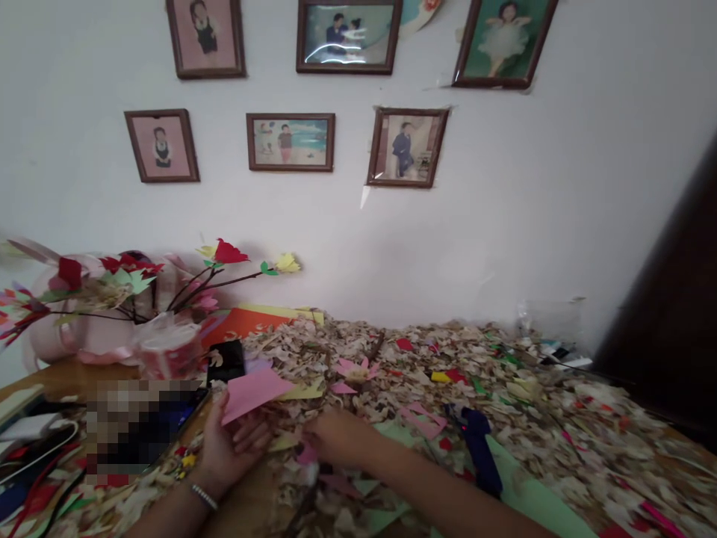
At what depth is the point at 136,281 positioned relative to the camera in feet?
1.22

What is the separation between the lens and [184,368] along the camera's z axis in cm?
42.3

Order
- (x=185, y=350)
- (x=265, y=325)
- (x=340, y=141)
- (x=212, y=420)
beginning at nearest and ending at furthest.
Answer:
(x=212, y=420), (x=185, y=350), (x=340, y=141), (x=265, y=325)

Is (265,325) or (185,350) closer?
(185,350)

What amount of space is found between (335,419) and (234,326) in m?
0.45

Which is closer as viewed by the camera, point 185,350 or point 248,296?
point 185,350

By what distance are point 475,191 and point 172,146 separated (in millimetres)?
733

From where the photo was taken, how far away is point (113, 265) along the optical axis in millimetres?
386

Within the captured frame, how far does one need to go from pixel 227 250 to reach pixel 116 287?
0.670 feet

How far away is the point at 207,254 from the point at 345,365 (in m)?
0.46

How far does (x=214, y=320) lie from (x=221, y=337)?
0.09 meters

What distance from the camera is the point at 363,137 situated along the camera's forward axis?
20.98 inches

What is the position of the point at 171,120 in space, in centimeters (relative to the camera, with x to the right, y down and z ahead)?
(-42.2, -44.5, 48.8)

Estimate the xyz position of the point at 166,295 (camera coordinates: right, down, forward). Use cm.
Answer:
(-44.0, 7.9, 49.4)

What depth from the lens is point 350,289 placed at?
68.9 centimetres

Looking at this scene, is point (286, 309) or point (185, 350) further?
point (286, 309)

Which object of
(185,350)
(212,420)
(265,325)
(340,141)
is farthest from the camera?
(265,325)

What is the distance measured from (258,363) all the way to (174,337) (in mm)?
183

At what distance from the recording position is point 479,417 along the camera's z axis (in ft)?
1.14

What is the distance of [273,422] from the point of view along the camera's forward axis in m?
0.37

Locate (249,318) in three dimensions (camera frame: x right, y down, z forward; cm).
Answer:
(-31.8, 18.9, 65.4)

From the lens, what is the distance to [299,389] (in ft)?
1.45

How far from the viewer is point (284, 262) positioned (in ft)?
1.92
